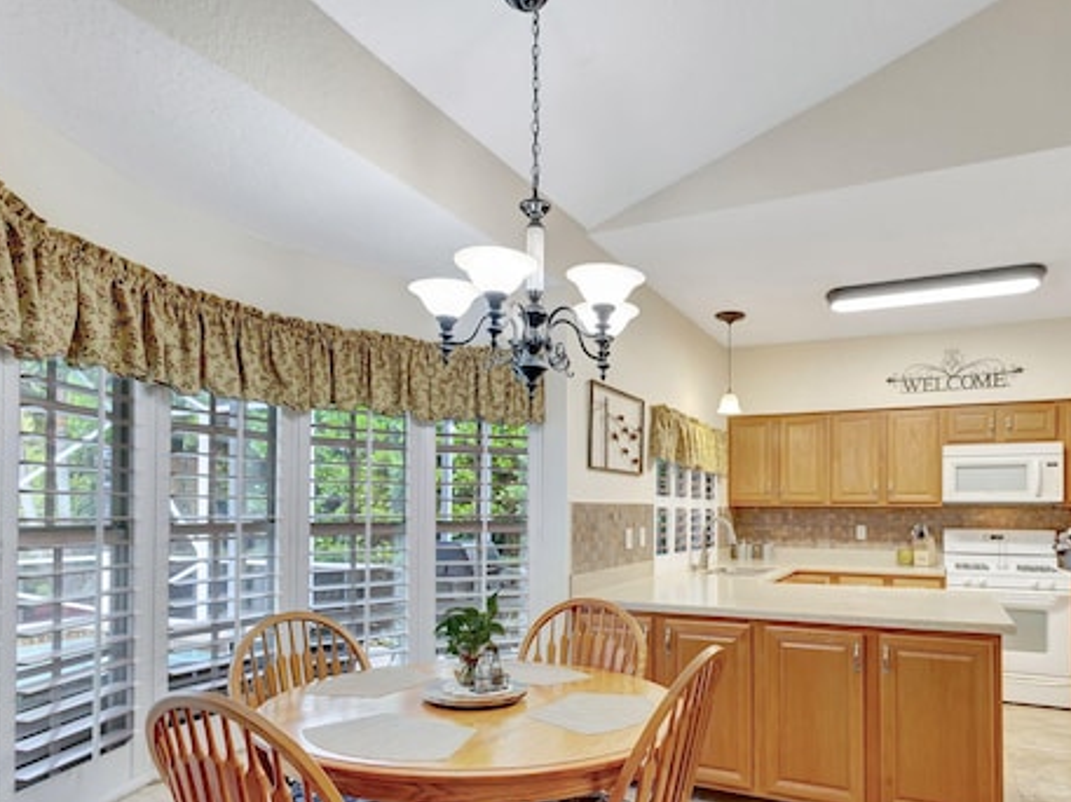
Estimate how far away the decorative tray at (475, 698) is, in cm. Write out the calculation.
Edges: (423, 696), (525, 696)
Physical size ≈ 27.7 cm
Size in pixels = 525 - 423 = 102 px
Focal length ≈ 720 px
Depth = focal length * physical size / size in pixels = 720 * 27.7 / 102 = 195.5 cm
